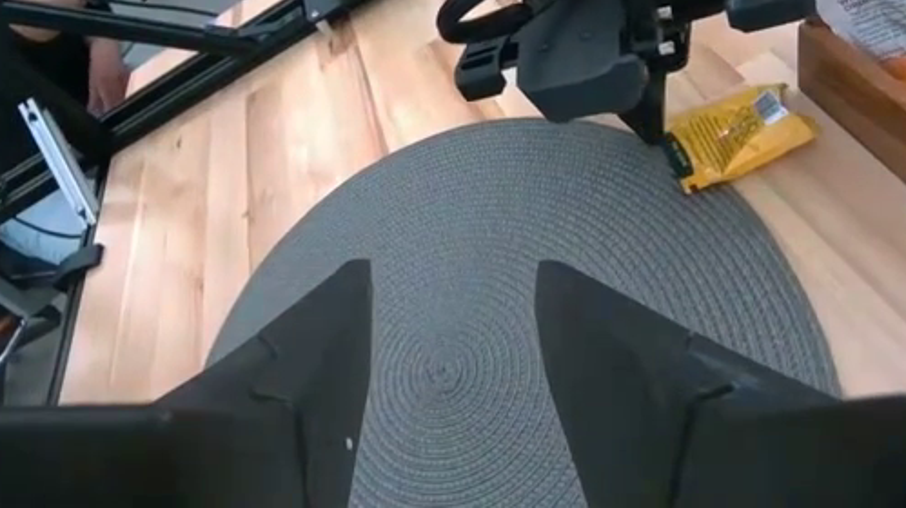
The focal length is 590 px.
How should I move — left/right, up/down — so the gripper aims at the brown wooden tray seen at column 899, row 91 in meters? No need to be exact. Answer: 0.21 m to the right, then 0.00 m up
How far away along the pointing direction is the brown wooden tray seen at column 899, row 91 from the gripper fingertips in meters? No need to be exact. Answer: 0.16 m
